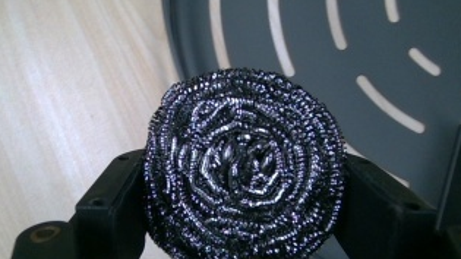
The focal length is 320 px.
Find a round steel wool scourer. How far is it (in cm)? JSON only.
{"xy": [245, 152], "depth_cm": 6.7}
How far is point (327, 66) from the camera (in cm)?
21.2
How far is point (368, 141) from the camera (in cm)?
20.8
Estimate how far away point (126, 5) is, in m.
0.220
